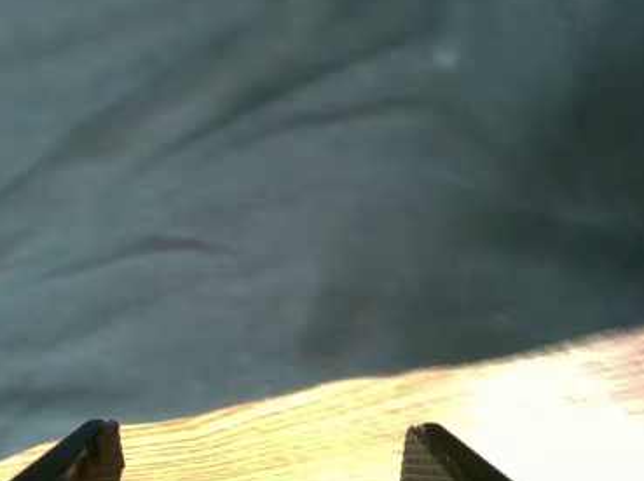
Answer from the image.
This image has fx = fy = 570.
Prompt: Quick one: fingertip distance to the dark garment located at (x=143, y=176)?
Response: It's 4.0 in.

